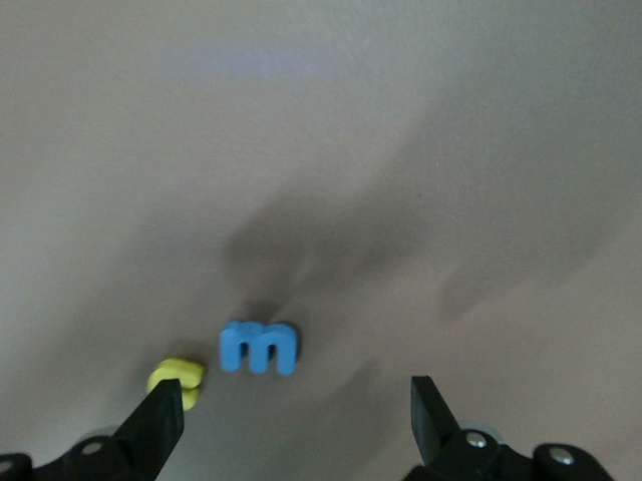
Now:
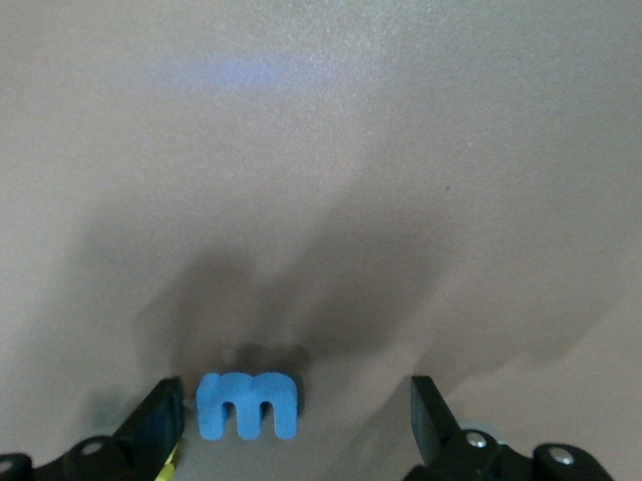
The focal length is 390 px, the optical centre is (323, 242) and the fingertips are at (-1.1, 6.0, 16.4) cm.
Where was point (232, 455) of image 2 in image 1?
[243, 386]
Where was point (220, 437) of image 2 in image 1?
[235, 370]
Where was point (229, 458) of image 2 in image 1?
[241, 388]
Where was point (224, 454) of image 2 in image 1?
[237, 384]
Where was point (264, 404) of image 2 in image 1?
[271, 346]
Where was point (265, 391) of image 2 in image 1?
[272, 336]
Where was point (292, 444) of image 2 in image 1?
[291, 380]
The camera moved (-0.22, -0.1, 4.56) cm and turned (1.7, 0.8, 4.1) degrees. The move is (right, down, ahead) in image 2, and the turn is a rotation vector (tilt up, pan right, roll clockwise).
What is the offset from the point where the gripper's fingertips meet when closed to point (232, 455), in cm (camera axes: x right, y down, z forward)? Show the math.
Match in image 1: (243, 386)
Lens distortion: small
With the camera's turn undone = (243, 386) rotated by (-1.7, -0.8, -4.1) degrees = (247, 405)
Shift in y = 405 − 455 = -50 px
Pixels from centre = 405 − 242 = 163 px
Depth = (focal length × move down − pixels from centre × move ahead) / shift = (390 × (-0.1) − 163 × 4.56) / (-50) = (-39 − 743.28) / (-50) = -782.28 / (-50) = 15.6 cm
Right of the camera = (x − centre x) × depth / focal length = (232 − 323) × 15.6 / 390 = -3.6 cm
Down from the camera = (y − centre y) × depth / focal length = (455 − 242) × 15.6 / 390 = 8.5 cm
From the fingertips = (right, down, depth) − fingertips = (-3.6, 8.5, 15.6) − (-1.1, 6.0, 16.4) = (-2.5, 2.5, -0.8) cm
Would the fingertips close on that exact spot? no
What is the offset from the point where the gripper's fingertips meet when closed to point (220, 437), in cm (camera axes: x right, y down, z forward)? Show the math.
Match in image 1: (235, 370)
Lens distortion: small
With the camera's turn undone = (235, 370) rotated by (-1.7, -0.8, -4.1) degrees = (238, 390)
Shift in y = 390 − 437 = -47 px
Pixels from centre = 390 − 242 = 148 px
Depth = (focal length × move down − pixels from centre × move ahead) / shift = (390 × (-0.1) − 148 × 4.56) / (-47) = (-39 − 674.88) / (-47) = -713.88 / (-47) = 15.2 cm
Right of the camera = (x − centre x) × depth / focal length = (220 − 323) × 15.2 / 390 = -4.0 cm
Down from the camera = (y − centre y) × depth / focal length = (437 − 242) × 15.2 / 390 = 7.6 cm
From the fingertips = (right, down, depth) − fingertips = (-4.0, 7.6, 15.2) − (-1.1, 6.0, 16.4) = (-2.9, 1.6, -1.2) cm
Would the fingertips close on that exact spot? maybe
